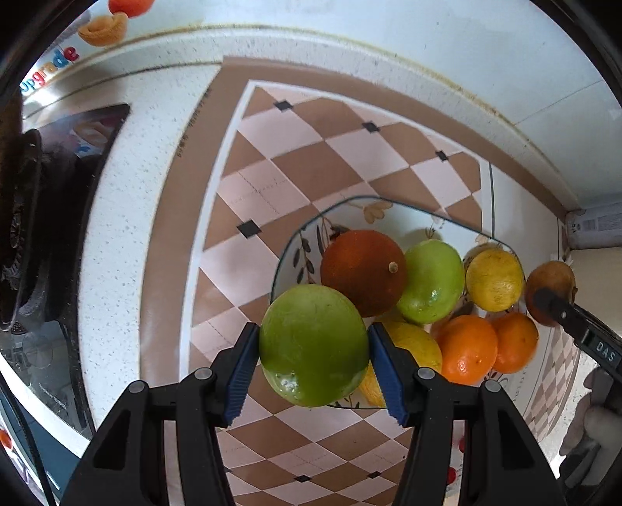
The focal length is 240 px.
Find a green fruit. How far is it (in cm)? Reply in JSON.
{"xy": [314, 346], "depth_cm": 9.1}
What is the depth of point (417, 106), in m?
0.20
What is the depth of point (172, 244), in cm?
16.7
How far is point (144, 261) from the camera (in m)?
0.16
